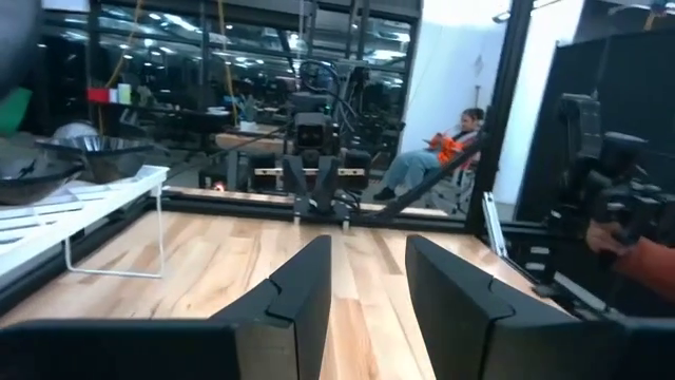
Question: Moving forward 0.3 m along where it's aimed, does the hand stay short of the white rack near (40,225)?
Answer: No.

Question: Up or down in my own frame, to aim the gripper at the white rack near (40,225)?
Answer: Down.

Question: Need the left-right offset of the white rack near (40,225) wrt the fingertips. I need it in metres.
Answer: 0.239 m to the left.

